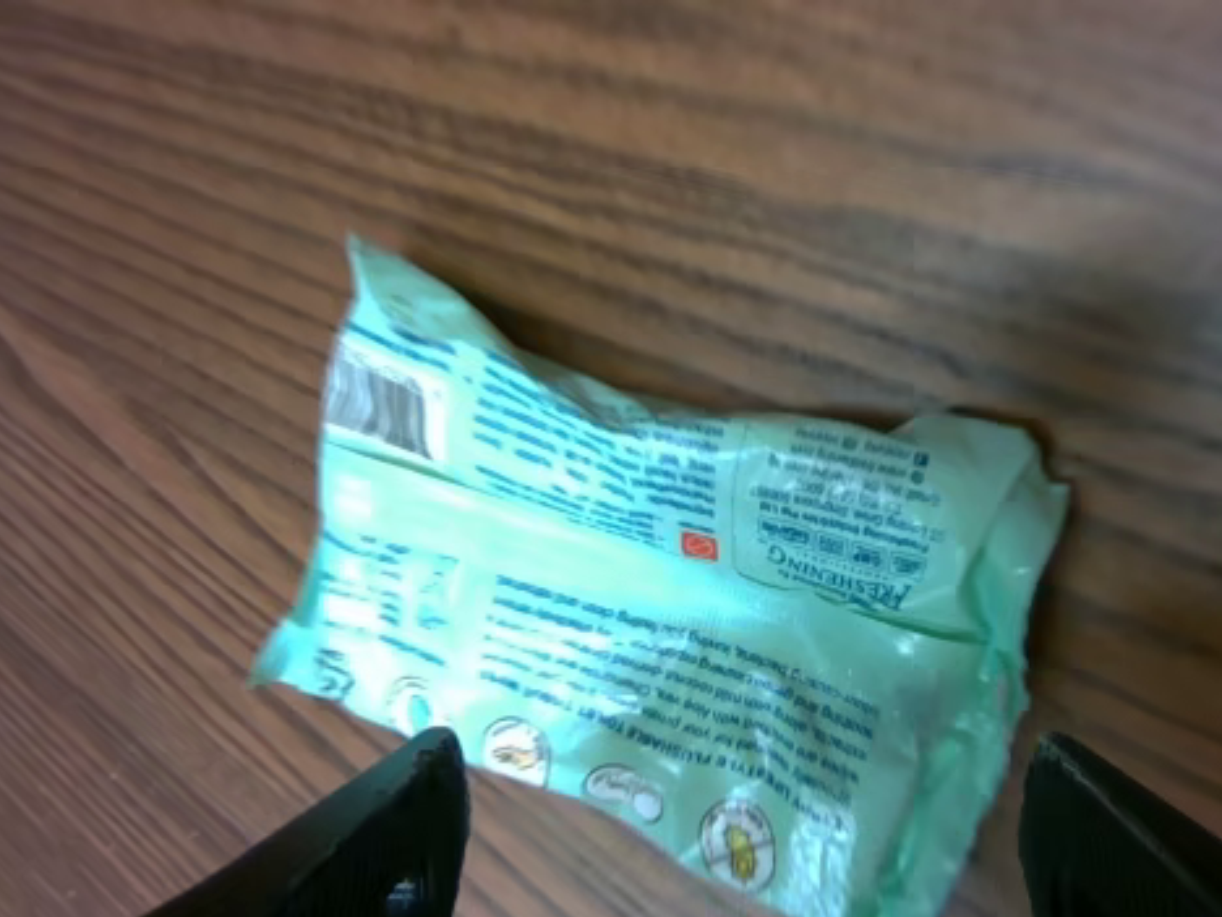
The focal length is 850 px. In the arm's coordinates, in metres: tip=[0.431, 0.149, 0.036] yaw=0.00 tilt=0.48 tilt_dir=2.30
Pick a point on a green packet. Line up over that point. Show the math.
Green packet: at (690, 599)
Spot straight below the gripper: (794, 708)
Error right in the picture ≈ -0.016 m
Error up in the picture ≈ 0.014 m
Picture right, in the arm's axes = (cos(yaw), sin(yaw)) = (cos(0.00), sin(0.00)) = (1.000, 0.000)
Picture up, in the arm's axes = (-sin(yaw), cos(yaw)) = (0.000, 1.000)
Move = error right * picture right + error up * picture up = -0.016 * (1.000, 0.000) + 0.014 * (0.000, 1.000) = (-0.016, 0.014) m
New position = tip + move = (0.431, 0.149) + (-0.016, 0.014) = (0.415, 0.163) m
Length of the move = sqrt((-0.016)^2 + 0.014^2) = 0.021 m
Lined up before moving (within 0.02 m)? 0.021 >= 0.02, so no
